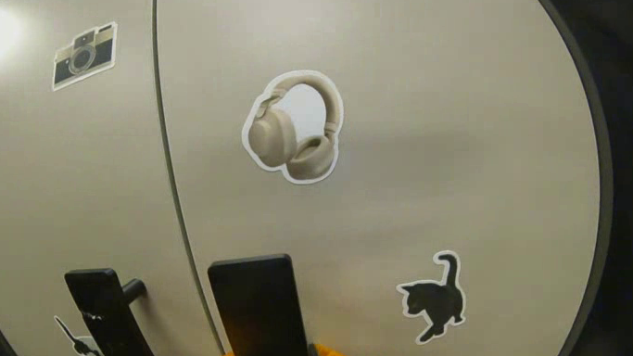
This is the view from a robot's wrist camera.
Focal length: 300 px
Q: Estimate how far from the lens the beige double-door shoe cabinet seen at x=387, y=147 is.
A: roughly 12.9 cm
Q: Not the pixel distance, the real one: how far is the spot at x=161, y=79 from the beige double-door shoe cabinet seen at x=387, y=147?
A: roughly 11.4 cm
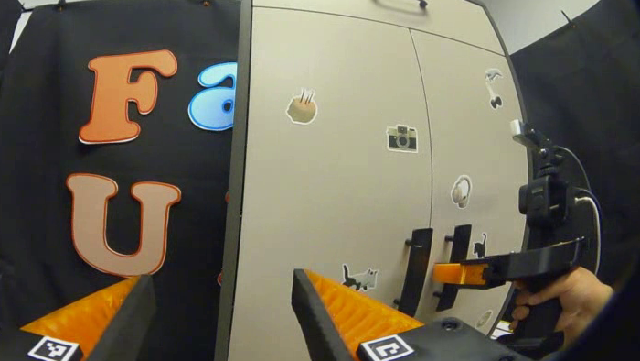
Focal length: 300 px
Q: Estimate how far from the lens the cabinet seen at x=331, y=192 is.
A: roughly 35.2 cm
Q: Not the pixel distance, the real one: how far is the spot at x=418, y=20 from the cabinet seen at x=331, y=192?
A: roughly 36.1 cm
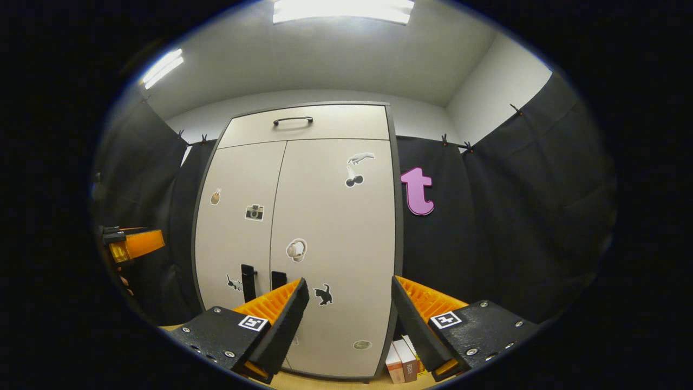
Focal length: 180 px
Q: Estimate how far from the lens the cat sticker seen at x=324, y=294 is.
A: roughly 29.5 cm
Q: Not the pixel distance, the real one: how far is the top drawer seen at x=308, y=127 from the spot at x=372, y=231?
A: roughly 35.0 cm
